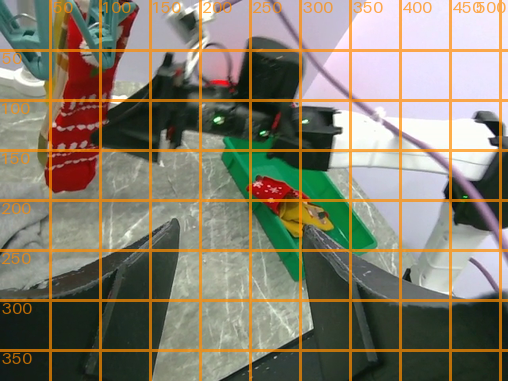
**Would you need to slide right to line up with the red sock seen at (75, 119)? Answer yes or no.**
no

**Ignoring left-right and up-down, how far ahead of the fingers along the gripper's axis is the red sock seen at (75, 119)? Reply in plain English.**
207 millimeters or so.

